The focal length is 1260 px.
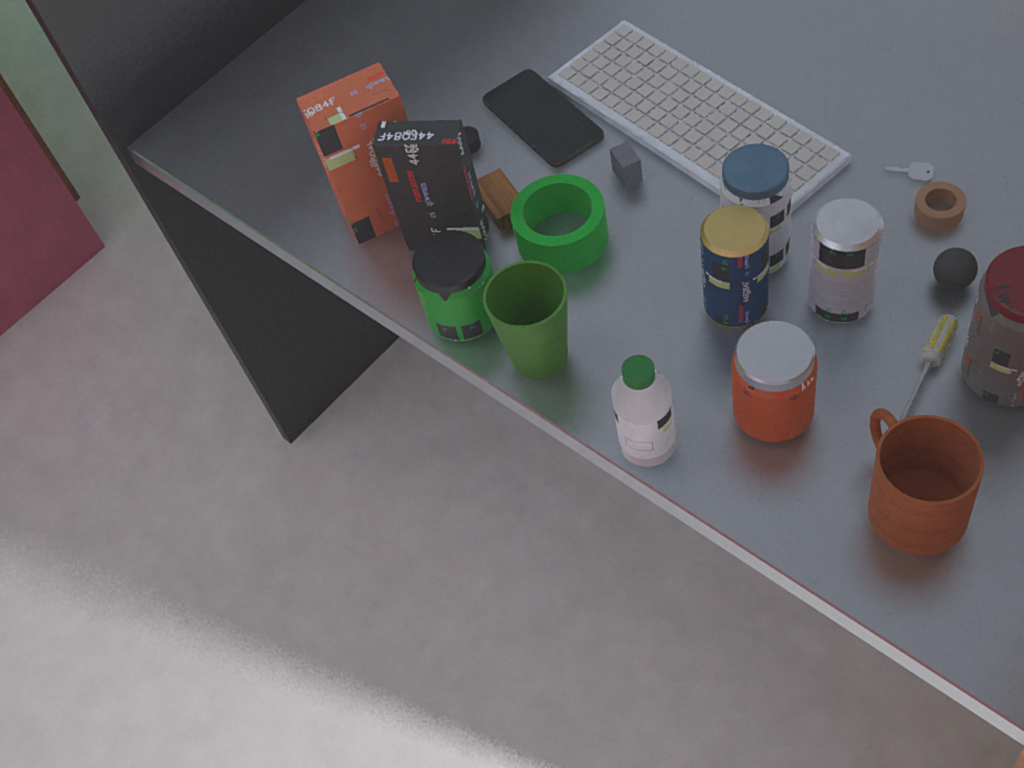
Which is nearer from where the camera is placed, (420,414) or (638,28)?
(638,28)

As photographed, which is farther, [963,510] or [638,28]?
[638,28]

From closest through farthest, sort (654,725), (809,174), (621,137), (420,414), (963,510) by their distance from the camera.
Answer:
(963,510) < (809,174) < (621,137) < (654,725) < (420,414)

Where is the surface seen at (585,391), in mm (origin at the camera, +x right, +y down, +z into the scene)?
(75, 8, 1287)

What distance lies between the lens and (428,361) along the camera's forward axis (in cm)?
223.9

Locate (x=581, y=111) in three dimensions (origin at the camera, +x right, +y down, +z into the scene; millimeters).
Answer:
(83, -324, 1501)

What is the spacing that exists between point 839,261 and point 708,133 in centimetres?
30.5

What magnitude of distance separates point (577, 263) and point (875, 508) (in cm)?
42.4

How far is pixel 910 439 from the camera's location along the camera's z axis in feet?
3.707

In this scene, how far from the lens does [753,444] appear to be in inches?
48.10

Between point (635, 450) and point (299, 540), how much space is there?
1.007 m

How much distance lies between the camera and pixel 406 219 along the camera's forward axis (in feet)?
4.542

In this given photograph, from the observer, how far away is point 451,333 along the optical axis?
1.331 metres

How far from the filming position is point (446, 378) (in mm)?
2212

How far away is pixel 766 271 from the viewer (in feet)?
4.096

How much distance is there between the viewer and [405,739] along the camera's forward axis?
6.101 ft

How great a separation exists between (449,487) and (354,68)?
2.456 feet
